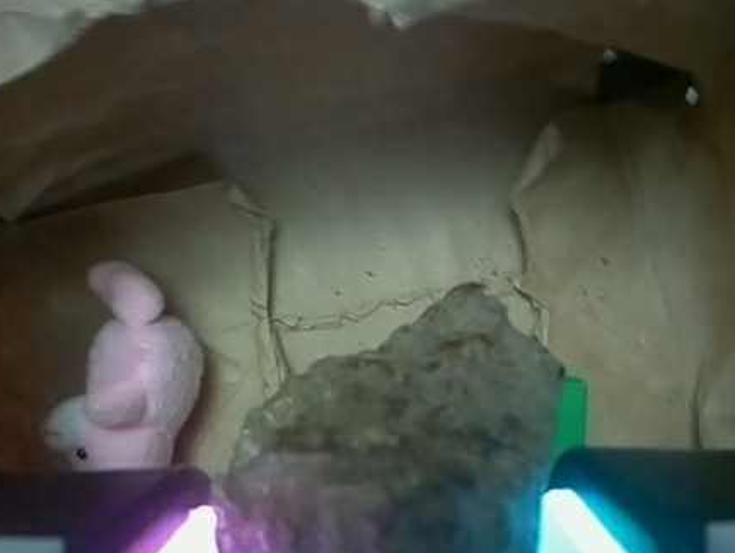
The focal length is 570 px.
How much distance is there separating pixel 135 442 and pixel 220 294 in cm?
6.4

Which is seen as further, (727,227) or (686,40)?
(727,227)

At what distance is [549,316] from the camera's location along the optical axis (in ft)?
0.753

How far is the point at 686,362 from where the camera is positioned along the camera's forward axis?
0.229 m

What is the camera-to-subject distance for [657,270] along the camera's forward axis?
23.1cm

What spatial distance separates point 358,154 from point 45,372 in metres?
0.149

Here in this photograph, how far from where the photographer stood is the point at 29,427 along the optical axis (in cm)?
20.3

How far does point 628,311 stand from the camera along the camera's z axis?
0.759 ft

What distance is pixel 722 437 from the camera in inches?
8.76

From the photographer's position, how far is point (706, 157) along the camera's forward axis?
0.210 m

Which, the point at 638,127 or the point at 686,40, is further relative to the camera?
the point at 638,127

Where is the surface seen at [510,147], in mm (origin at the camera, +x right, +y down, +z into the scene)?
(59, -54, 236)

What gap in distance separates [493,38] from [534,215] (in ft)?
0.230

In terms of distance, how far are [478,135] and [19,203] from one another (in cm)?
17.9

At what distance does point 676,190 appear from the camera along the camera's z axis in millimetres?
224

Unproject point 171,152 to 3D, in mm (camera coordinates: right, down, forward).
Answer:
(-77, -49, 220)

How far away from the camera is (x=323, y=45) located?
0.633ft

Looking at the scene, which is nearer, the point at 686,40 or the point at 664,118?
the point at 686,40

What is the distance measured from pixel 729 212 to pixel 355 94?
0.486 ft

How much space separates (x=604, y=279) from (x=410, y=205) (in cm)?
8.6

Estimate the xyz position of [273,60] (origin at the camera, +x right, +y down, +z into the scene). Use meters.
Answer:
(-0.032, -0.074, 0.193)
